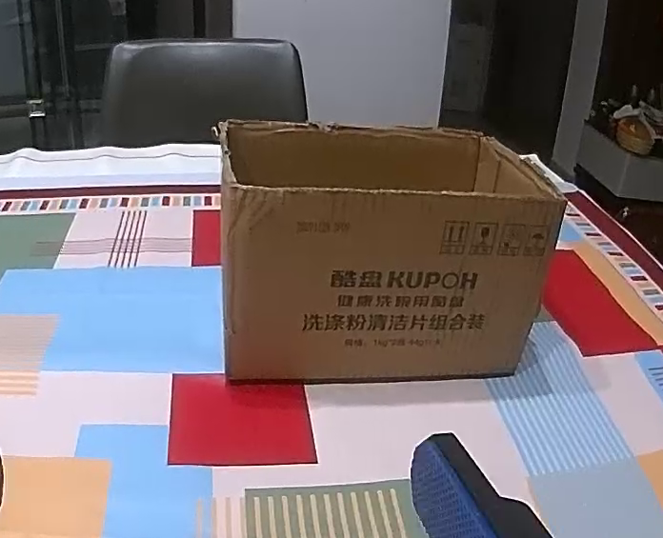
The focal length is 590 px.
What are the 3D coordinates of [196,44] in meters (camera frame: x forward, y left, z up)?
(1.025, 0.239, 0.425)

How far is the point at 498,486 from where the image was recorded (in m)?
0.360

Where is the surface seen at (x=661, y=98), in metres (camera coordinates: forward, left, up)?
(2.445, -1.645, 0.806)

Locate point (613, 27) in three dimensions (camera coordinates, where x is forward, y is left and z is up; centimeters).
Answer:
(232.7, -135.7, 108.8)

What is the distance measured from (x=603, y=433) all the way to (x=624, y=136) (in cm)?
224.8

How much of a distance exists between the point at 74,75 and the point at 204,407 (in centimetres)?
145.2

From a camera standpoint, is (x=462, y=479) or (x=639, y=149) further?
(x=639, y=149)

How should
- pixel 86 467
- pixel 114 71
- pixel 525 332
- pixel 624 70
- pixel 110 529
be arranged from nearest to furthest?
pixel 110 529 < pixel 86 467 < pixel 525 332 < pixel 114 71 < pixel 624 70

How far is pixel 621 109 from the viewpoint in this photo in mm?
2353

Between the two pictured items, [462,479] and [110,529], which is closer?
[462,479]

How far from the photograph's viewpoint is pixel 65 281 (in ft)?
1.651

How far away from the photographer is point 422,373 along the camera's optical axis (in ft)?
1.432

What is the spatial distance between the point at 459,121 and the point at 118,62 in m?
2.890

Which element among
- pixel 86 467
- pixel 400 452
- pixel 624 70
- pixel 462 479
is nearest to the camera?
pixel 462 479

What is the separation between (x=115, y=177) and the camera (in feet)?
2.338

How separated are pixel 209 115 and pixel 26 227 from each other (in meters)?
0.524

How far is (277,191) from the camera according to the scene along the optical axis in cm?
34.3

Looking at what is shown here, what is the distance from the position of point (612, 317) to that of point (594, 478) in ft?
0.723

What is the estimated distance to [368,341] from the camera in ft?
1.344

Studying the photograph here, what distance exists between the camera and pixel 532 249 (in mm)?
392

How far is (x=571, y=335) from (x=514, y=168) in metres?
0.168

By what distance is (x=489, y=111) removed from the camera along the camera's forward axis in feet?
12.150

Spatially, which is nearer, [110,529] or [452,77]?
[110,529]
